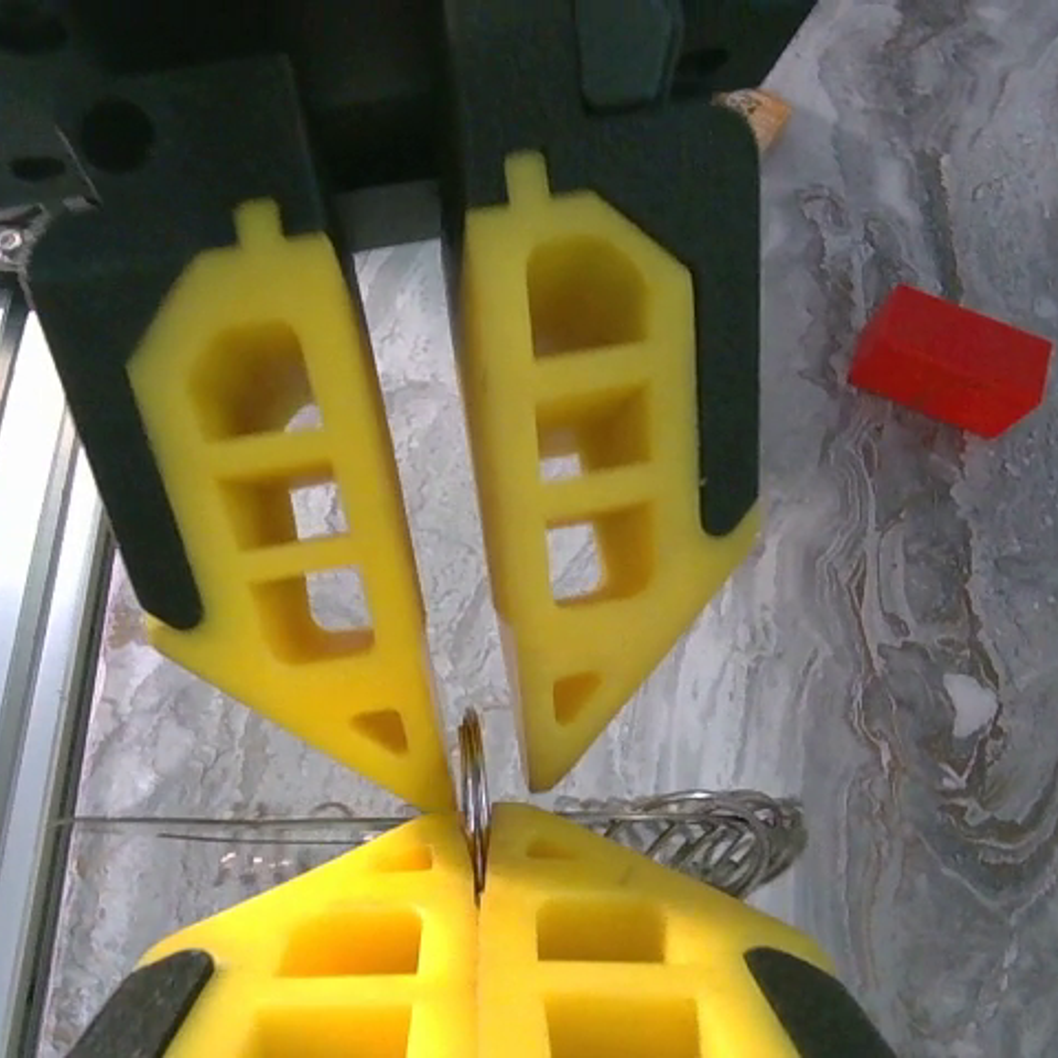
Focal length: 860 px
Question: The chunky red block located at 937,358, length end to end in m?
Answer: 0.065 metres

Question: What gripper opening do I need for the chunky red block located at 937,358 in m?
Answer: 0.039 metres

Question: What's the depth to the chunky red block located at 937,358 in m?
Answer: 0.308 metres

